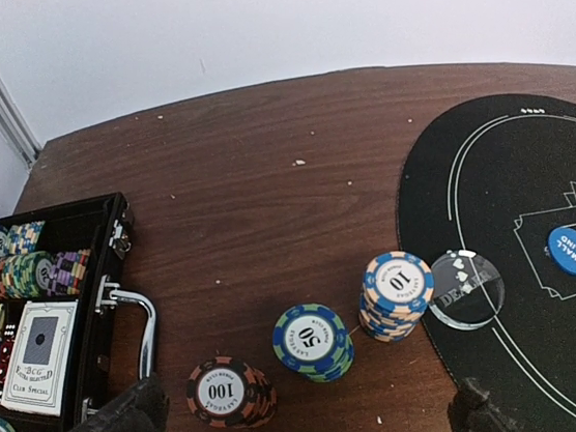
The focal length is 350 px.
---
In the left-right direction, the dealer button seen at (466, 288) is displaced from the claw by 0.115 metres right.
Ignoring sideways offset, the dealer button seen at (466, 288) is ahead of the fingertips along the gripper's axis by 0.129 metres.
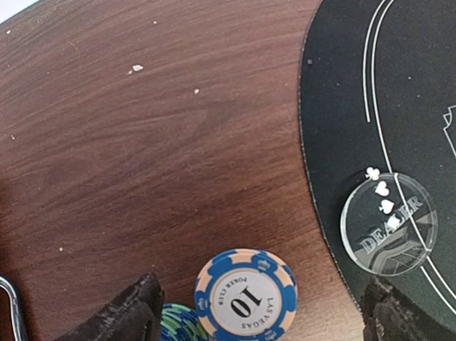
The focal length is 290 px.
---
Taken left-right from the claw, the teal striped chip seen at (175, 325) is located 0.041 metres left.
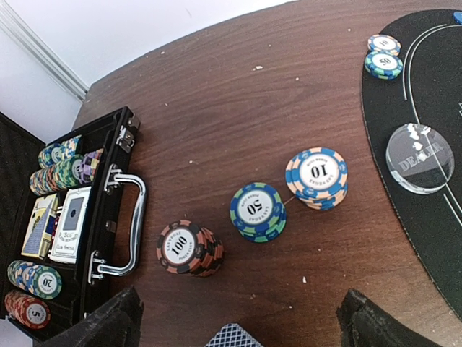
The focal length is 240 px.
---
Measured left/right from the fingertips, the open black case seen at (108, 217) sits 0.136 metres left.
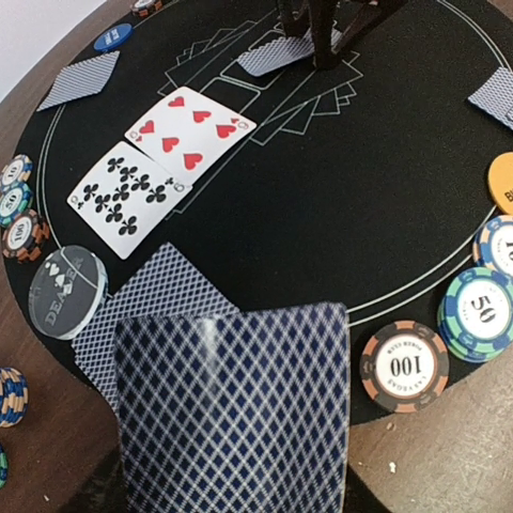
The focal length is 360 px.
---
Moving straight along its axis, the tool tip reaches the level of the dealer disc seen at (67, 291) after 0.120 metres.
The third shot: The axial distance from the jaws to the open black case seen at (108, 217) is 0.126 metres.
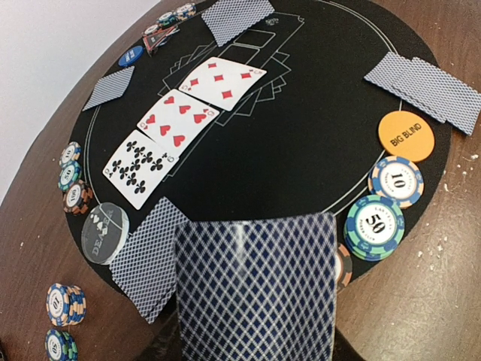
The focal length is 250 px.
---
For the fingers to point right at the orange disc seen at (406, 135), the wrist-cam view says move up.
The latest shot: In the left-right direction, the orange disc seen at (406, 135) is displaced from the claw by 0.124 metres right.
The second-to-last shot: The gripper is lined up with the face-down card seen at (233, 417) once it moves 0.001 metres right and 0.039 metres up.
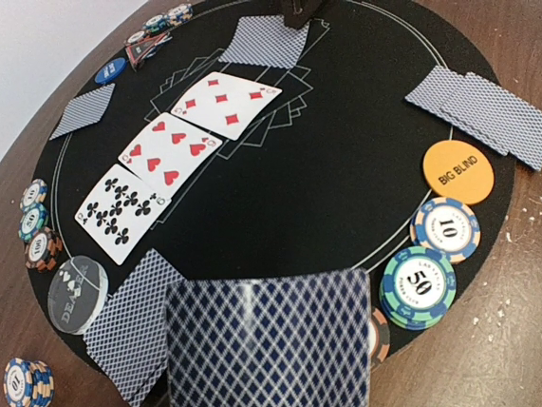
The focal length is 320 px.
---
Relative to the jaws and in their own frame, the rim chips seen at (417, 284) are 0.080 metres right, 0.004 metres up and 0.063 metres forward.
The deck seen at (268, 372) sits 0.044 metres from the gripper's fingertips.
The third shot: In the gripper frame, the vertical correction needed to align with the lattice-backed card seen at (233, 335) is 0.065 metres down.
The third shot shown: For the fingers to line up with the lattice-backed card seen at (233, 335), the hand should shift 0.004 metres left.
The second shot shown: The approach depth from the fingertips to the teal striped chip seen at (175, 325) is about 0.006 metres.
